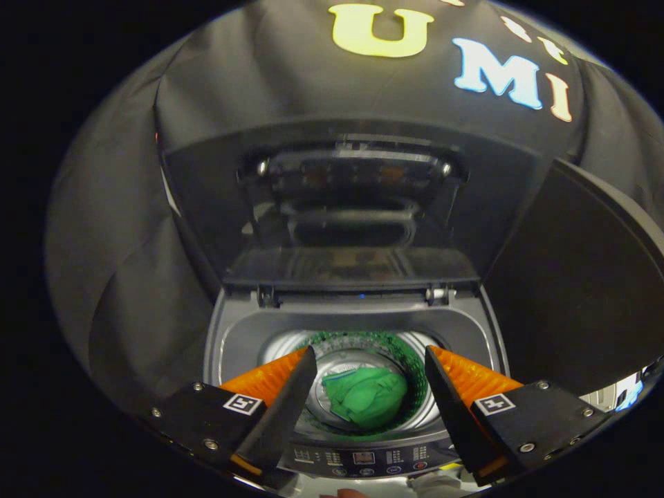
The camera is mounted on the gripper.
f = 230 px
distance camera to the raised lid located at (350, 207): 20.0 cm.
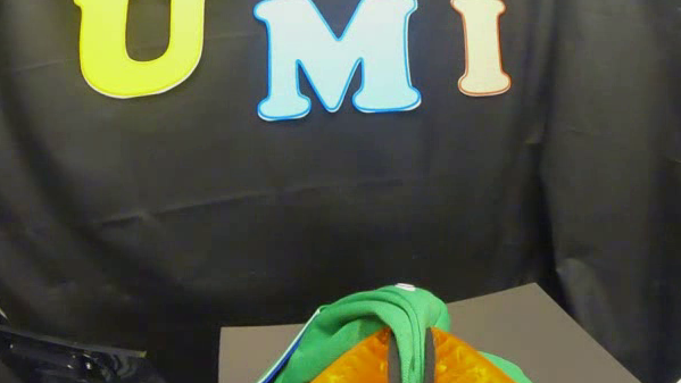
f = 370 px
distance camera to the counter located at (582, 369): 27.1 cm.
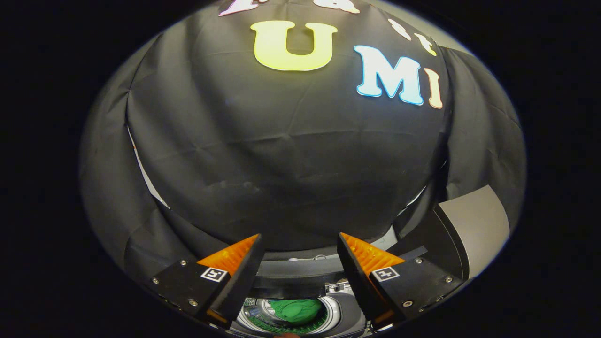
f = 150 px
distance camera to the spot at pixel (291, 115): 48.0 cm.
